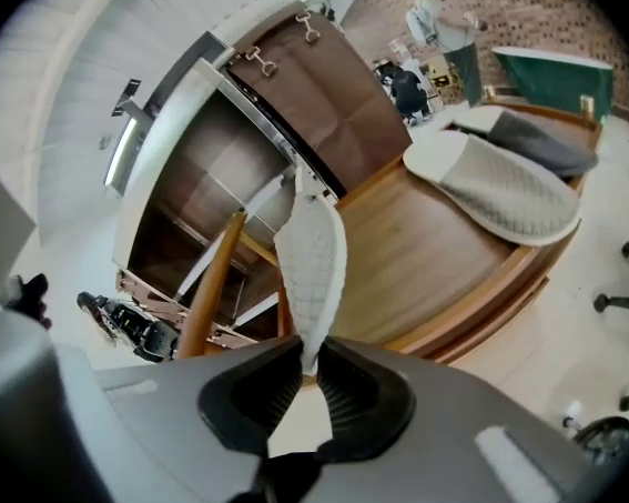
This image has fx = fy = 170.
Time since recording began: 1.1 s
**Question:** camera to the point at (x=422, y=255) distance pls
Answer in cm. Answer in a sentence.
**Answer:** The range from the camera to the point at (x=422, y=255) is 18 cm.

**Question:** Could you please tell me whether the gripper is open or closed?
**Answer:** Closed on a pale item

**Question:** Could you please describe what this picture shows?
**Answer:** A wide-angle view from a gripper shows its black fingers at a pale quilted slipper, with more slippers on a wooden surface beside a brown fabric-sided piece of furniture in a room.

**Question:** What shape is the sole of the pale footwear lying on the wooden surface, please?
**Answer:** It is a long oval with rounded ends.

**Question:** Of the point at (x=327, y=137) and the point at (x=355, y=274), which sits deeper in the scene? Answer in a sentence.
**Answer:** Depth comparison of the point at (x=327, y=137) and the point at (x=355, y=274): the farther is the point at (x=327, y=137).

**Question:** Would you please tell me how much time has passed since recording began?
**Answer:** 1.1 s

